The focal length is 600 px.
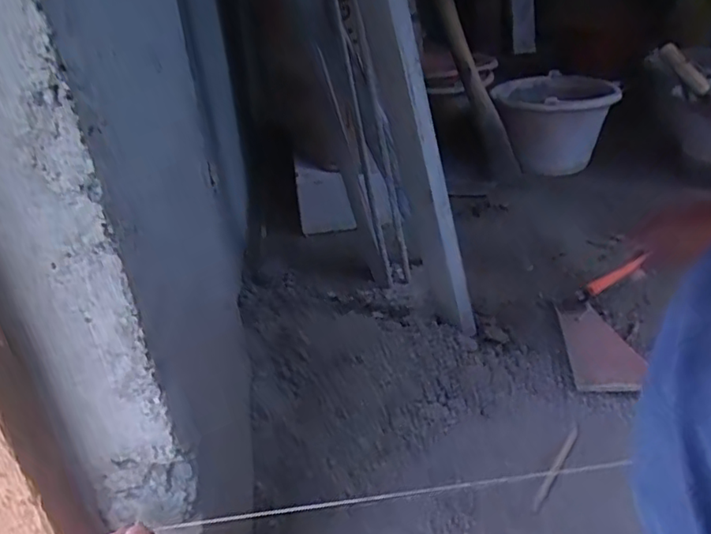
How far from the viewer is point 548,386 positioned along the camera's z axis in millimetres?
697

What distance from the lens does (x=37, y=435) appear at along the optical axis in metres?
0.328

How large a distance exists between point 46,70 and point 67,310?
114mm

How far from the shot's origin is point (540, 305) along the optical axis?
85.9 centimetres

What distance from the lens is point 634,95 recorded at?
49.36 inches

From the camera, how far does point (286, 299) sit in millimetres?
897

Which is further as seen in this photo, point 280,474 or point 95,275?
point 280,474

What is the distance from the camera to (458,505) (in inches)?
22.33

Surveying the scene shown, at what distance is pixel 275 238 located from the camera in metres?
1.076

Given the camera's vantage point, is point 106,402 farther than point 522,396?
No

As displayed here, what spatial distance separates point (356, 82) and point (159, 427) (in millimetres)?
527

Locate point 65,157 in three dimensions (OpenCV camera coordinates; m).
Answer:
(-0.124, -0.047, 0.255)

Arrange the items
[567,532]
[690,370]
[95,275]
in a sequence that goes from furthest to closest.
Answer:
[567,532] > [95,275] > [690,370]

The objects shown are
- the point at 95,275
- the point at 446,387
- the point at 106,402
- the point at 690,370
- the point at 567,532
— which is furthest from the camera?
the point at 446,387

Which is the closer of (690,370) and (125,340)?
(690,370)

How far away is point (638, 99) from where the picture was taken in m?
1.251

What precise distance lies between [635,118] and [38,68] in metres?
1.251

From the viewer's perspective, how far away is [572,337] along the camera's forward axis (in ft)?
2.569

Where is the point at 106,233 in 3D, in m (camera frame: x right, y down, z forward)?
(-0.114, -0.015, 0.275)

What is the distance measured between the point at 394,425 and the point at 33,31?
519 millimetres

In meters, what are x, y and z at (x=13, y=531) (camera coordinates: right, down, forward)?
(-0.179, 0.138, 0.312)

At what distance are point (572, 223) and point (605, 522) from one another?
25.86 inches

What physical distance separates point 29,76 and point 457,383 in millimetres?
546
